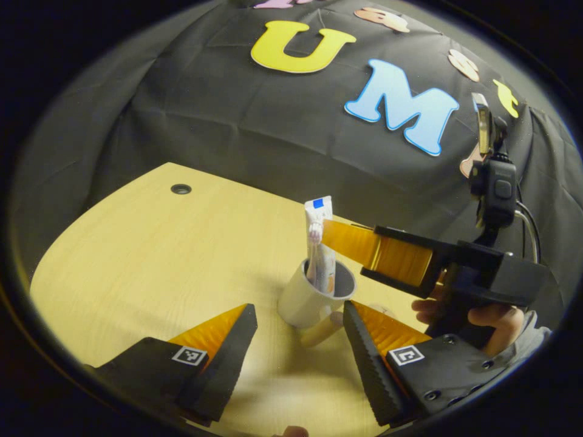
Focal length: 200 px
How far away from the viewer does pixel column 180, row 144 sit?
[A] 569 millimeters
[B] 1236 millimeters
A
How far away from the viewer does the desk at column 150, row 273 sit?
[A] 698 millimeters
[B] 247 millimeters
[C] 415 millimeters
B
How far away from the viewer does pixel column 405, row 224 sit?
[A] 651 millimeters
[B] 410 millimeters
A
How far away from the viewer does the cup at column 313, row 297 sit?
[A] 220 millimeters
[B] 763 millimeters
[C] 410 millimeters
A
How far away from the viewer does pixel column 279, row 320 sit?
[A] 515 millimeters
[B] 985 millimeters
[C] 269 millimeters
C
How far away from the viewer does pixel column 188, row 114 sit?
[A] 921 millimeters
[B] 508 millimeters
B
